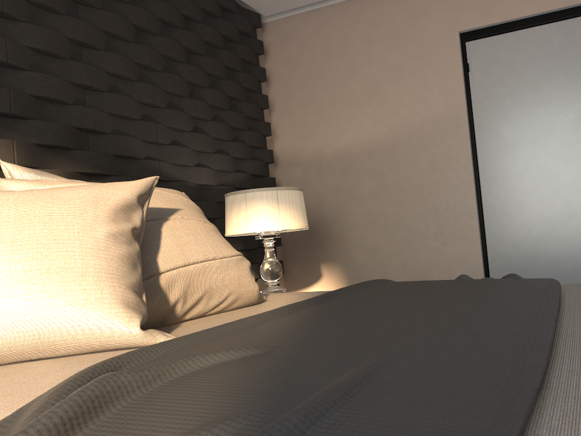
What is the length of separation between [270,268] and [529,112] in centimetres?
191

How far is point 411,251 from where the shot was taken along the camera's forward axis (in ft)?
12.1

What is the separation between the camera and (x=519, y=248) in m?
3.40

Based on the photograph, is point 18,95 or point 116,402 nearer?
point 116,402

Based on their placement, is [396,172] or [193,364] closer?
[193,364]

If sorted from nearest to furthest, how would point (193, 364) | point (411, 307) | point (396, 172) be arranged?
point (193, 364) < point (411, 307) < point (396, 172)

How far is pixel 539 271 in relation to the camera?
3.34m

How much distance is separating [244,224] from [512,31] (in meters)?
2.13

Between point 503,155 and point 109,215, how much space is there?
286cm

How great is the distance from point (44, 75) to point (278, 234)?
1.33 metres

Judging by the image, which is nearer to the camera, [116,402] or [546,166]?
[116,402]

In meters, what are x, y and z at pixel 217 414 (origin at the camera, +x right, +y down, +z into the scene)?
(-0.08, 0.21, 0.61)

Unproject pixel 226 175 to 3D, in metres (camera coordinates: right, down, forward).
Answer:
(-0.40, -0.27, 3.56)

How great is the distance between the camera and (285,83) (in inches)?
165

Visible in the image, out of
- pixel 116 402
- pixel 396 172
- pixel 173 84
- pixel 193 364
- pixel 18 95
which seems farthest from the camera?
pixel 396 172

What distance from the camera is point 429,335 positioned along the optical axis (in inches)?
33.4

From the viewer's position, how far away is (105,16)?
2.78m

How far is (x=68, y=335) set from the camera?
3.52 ft

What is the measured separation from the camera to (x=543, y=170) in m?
3.32

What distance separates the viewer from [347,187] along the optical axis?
3930 millimetres

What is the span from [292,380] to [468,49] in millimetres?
3377

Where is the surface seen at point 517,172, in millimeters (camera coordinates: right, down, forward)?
(1453, -295, 3402)

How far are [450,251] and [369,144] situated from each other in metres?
0.94
